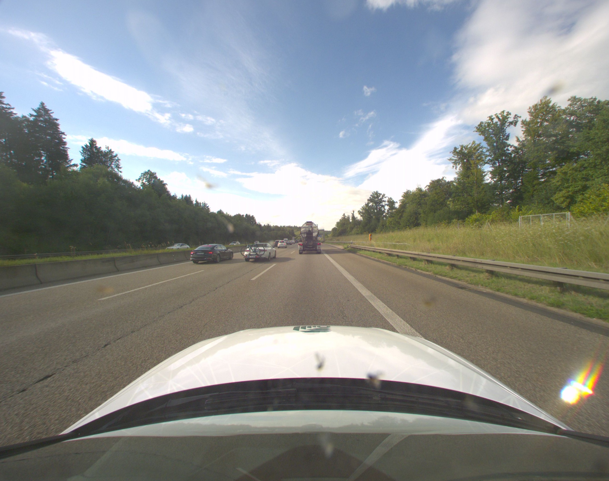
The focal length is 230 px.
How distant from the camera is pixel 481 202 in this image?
61198 millimetres

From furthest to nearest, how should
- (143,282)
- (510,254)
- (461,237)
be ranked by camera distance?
1. (461,237)
2. (510,254)
3. (143,282)

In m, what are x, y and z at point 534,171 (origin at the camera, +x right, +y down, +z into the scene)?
(45.26, -13.31, 45.66)

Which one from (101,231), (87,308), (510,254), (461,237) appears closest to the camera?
(87,308)

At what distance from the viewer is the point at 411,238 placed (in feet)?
70.6

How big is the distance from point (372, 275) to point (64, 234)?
45.6 meters

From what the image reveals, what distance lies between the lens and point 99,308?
18.0 feet

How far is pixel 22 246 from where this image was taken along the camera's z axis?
2644 cm

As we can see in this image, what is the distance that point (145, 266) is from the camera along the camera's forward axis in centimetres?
1458

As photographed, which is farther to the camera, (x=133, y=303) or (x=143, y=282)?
(x=143, y=282)

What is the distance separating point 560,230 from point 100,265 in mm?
22353

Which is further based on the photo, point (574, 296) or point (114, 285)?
point (114, 285)

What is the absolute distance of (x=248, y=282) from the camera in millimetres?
8430

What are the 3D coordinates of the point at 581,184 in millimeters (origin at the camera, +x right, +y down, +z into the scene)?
(30774, -6107, 25730)

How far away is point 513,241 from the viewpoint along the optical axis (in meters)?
10.8

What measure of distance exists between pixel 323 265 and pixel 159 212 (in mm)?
46261

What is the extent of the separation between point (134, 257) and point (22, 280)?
547 centimetres

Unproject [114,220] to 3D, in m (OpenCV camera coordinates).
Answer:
(-31.51, -2.98, 36.86)

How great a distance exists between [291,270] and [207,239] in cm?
6678

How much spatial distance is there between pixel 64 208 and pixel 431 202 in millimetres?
76821

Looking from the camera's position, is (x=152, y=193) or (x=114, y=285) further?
(x=152, y=193)

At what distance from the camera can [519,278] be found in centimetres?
680

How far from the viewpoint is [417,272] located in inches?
405
